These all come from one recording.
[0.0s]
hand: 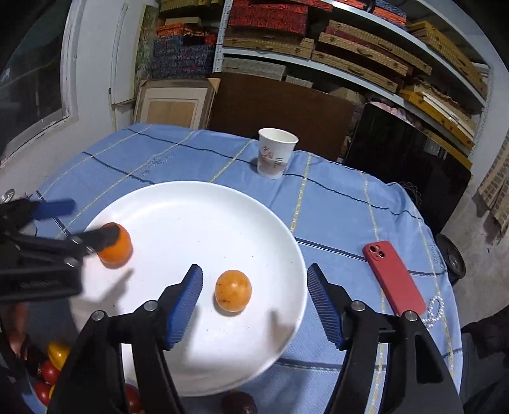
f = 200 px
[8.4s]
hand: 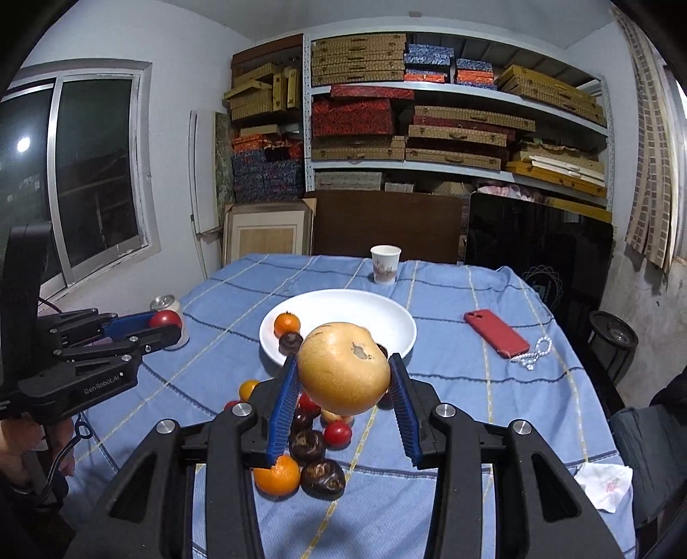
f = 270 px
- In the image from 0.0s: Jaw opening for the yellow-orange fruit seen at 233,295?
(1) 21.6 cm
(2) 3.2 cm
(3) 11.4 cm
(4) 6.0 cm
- (2)
